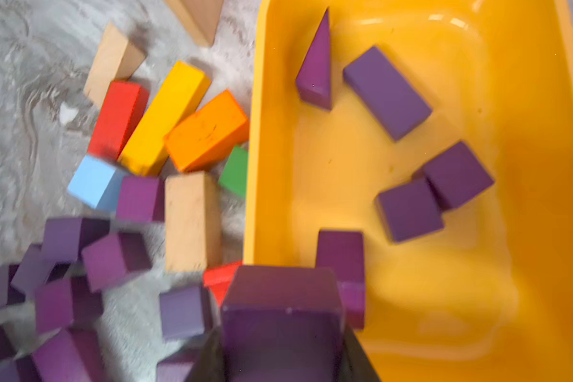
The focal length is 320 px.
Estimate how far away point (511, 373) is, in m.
0.165
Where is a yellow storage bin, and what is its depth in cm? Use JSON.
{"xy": [495, 338], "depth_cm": 18.6}
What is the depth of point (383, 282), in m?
0.208
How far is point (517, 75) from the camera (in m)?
0.195
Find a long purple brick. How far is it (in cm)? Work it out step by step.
Location: (389, 96)
Opposite edges: (357, 58), (415, 127)
Apparent size = sqrt((415 - 357)^2 + (127 - 58)^2) = 90 px
True size: about 6.0 cm
Depth = focal length * true size / apparent size = 320 * 6.0 / 90 = 21.3 cm
